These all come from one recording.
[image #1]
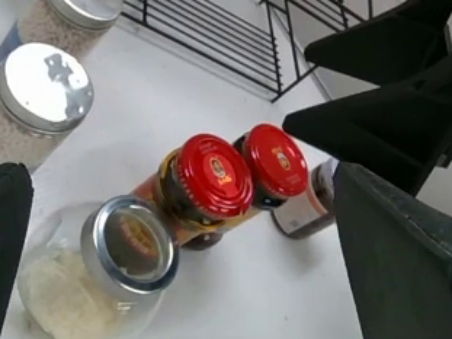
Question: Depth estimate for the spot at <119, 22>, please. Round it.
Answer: 25 inches, roughly.

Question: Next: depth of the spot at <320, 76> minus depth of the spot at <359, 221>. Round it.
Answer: Looks like 31 inches.

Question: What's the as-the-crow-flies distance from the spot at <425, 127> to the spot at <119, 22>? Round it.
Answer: It comes to 17 inches.

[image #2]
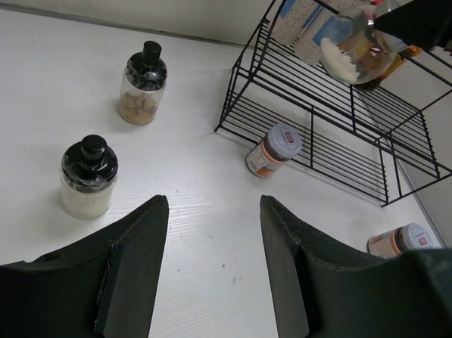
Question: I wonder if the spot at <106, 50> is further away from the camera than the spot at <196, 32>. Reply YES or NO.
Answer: NO.

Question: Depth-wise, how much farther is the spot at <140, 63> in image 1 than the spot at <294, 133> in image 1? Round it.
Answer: by 12 inches

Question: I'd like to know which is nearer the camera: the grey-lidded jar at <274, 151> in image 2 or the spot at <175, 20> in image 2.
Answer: The grey-lidded jar at <274, 151> in image 2 is closest.

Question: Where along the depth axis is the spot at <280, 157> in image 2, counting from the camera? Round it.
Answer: It's about 20 inches away.

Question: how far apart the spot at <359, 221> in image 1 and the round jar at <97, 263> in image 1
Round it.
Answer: Around 10 inches.

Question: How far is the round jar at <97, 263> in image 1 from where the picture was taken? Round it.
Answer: Somewhere near 14 inches.

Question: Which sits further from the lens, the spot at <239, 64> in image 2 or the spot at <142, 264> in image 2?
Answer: The spot at <239, 64> in image 2 is the farther one.

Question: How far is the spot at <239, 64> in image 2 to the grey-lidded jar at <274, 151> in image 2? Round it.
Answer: I'd say 10 inches.

